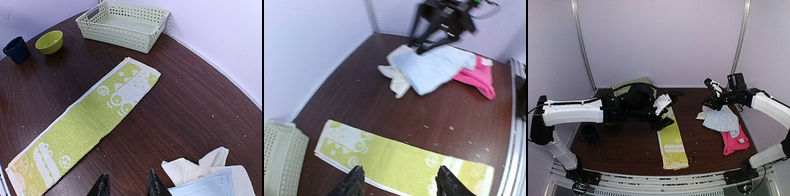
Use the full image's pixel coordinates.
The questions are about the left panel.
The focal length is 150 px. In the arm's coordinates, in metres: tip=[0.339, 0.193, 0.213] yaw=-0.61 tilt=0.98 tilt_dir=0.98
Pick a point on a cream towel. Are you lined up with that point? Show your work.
Cream towel: at (193, 165)
Where the gripper would land if lowered vertically: (131, 183)
Error right in the image ≈ 0.126 m
Error up in the image ≈ 0.024 m
Image right, in the arm's axes = (cos(yaw), sin(yaw)) = (cos(-0.61), sin(-0.61)) = (0.820, -0.573)
Image up, in the arm's axes = (-sin(yaw), cos(yaw)) = (0.573, 0.820)
Move = error right · image right + error up · image up = 0.126 · (0.820, -0.573) + 0.024 · (0.573, 0.820) = (0.117, -0.053) m
Goal = tip + move = (0.339, 0.193) + (0.117, -0.053) = (0.456, 0.140) m
Length of the move = √(0.117² + (-0.053)²) = 0.128 m
Lined up (within 0.02 m)? 0.128 ≥ 0.02, so no
